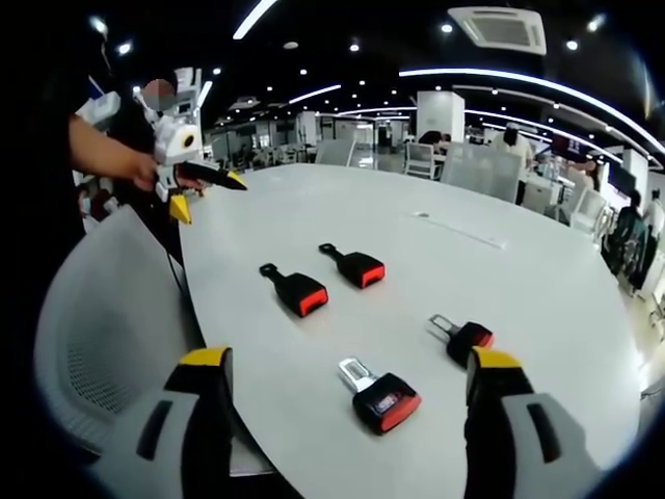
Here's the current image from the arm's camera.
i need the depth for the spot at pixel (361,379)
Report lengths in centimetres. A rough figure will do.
Roughly 20 cm from the viewpoint.

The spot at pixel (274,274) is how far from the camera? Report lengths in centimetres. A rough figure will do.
36 cm, roughly.

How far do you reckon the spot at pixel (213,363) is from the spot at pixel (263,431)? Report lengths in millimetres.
Roughly 127 mm in a straight line.

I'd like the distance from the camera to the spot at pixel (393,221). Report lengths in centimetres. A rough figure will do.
57 cm, roughly.

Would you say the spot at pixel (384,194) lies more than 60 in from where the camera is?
No

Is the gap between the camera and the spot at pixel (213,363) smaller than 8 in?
Yes

